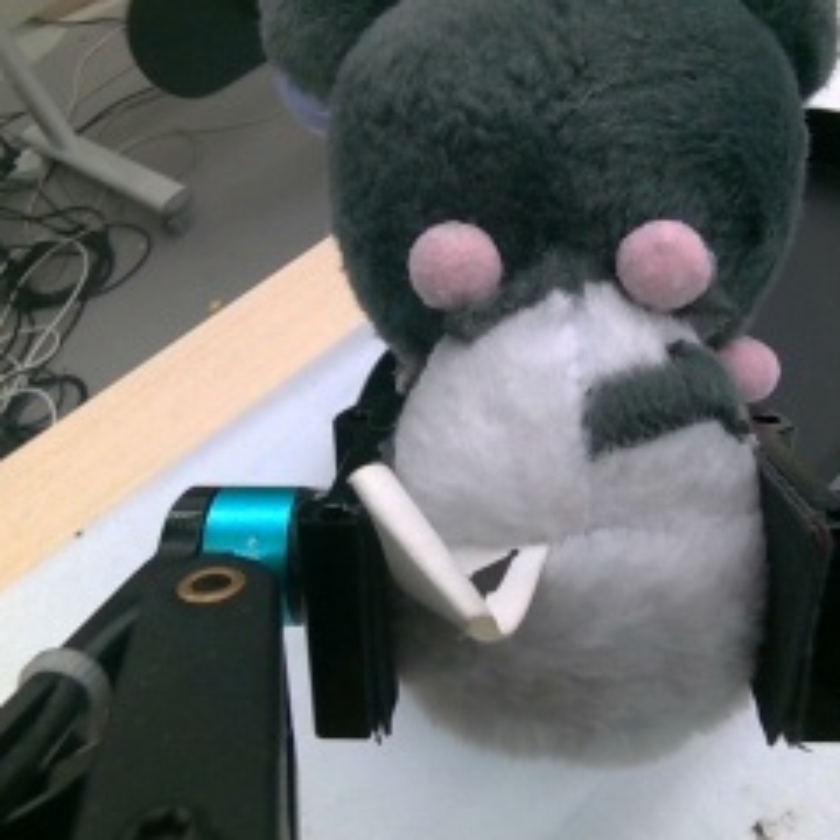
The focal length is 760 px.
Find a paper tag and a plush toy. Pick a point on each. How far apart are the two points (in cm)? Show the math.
Paper tag: pixel (435, 568), depth ≈ 7.6 cm
Plush toy: pixel (568, 134), depth ≈ 7.2 cm
Offset in the image plane ≈ 4.4 cm
Depth offset = 7.6 - 7.2 = 0.4 cm
Distance = √(offset in the image plane² + depth offset²) = √(4.4² + 0.4²) = 4.4 cm
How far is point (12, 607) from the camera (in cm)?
29.1
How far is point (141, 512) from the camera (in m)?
0.308
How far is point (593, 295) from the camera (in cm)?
7.6
